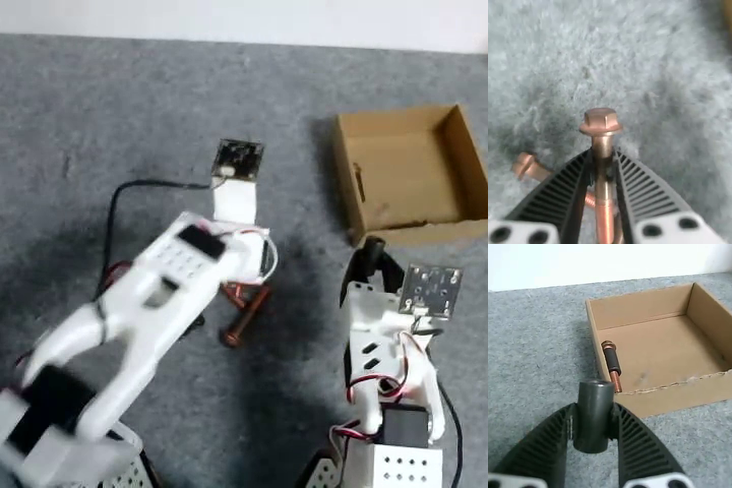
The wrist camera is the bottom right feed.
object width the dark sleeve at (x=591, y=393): 1.6 cm.
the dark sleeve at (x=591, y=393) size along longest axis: 3.6 cm.
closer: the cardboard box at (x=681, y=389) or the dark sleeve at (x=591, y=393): The dark sleeve.
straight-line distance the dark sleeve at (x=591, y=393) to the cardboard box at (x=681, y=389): 11.7 cm.
